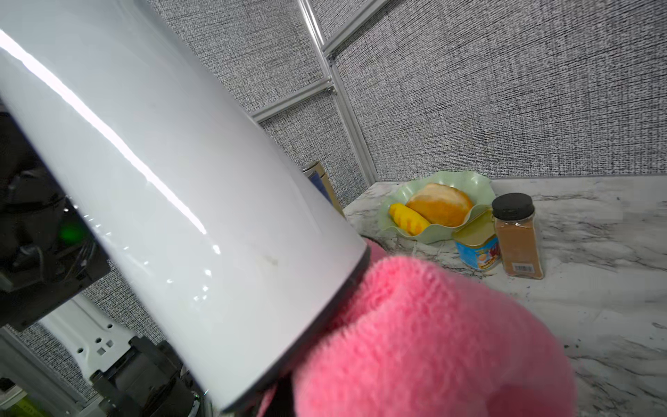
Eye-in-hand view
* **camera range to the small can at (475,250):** 35.9 centimetres
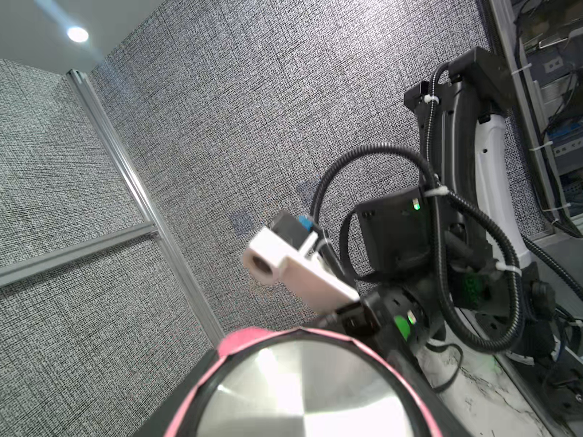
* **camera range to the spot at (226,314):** 83.7 centimetres
